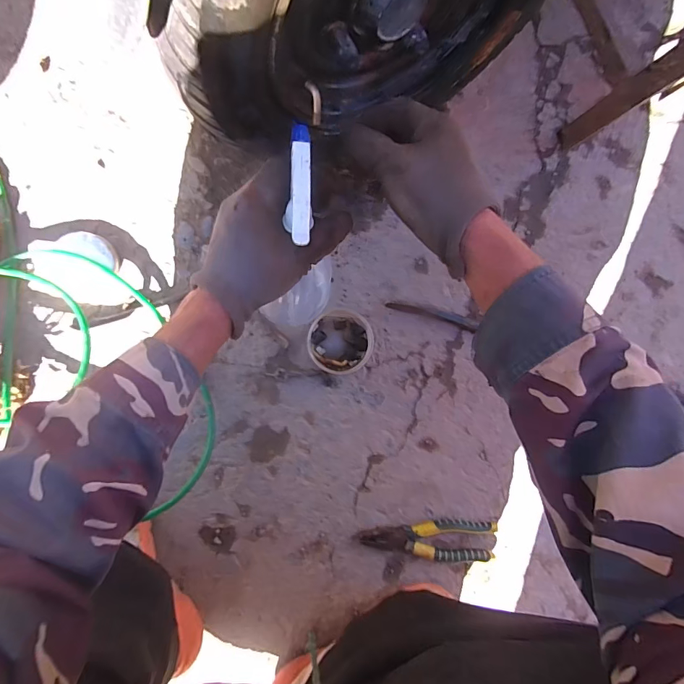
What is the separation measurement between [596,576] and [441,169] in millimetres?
270

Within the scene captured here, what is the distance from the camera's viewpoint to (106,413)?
28.7 centimetres

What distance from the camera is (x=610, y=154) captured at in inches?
23.77

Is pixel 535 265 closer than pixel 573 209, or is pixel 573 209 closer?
pixel 535 265

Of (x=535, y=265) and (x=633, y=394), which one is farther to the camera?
(x=535, y=265)

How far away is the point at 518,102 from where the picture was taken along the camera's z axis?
1.943ft

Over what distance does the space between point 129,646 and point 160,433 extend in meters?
0.266

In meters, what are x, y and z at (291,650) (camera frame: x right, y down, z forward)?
(-0.069, 0.418, 0.551)

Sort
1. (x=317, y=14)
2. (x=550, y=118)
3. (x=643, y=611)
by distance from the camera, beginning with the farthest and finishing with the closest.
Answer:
(x=550, y=118)
(x=317, y=14)
(x=643, y=611)

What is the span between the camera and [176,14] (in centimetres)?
22.7

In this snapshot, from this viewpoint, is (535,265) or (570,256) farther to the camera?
(570,256)

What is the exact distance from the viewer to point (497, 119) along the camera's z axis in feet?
1.954

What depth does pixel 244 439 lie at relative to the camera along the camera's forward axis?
1.826 feet

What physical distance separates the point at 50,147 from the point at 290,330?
388 millimetres

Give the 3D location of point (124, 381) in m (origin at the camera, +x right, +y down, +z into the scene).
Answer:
(-0.157, 0.028, 0.293)

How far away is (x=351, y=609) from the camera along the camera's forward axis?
1.842ft

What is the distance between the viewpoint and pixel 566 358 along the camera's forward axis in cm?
25.2

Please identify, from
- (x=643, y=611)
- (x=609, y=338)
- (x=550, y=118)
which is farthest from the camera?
(x=550, y=118)

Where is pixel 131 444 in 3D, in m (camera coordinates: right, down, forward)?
(-0.152, 0.074, 0.295)

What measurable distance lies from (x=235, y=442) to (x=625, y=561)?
44.8 cm

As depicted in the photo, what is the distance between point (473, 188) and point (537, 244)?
1.240 feet

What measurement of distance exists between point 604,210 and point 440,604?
576 millimetres

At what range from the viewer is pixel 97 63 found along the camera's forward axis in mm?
531
